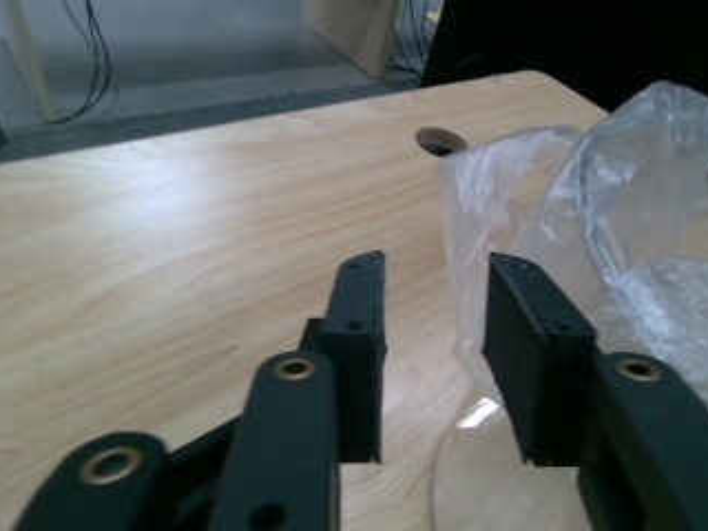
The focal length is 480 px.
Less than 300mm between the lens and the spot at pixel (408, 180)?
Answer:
no
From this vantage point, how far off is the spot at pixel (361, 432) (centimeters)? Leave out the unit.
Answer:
7.9
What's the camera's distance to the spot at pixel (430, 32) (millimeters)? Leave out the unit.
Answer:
2081
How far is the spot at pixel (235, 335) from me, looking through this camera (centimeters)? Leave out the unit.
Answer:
25.0
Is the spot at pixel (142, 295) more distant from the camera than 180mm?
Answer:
yes
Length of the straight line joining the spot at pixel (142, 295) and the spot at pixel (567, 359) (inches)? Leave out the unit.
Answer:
9.3
